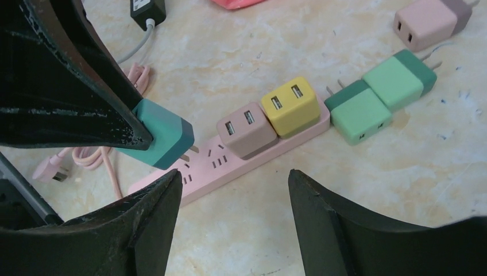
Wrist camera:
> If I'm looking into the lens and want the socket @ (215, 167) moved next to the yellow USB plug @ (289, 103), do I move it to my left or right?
left
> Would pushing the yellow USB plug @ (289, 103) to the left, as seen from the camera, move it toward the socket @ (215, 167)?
yes
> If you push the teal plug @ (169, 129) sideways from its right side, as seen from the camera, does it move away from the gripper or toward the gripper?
away from the gripper
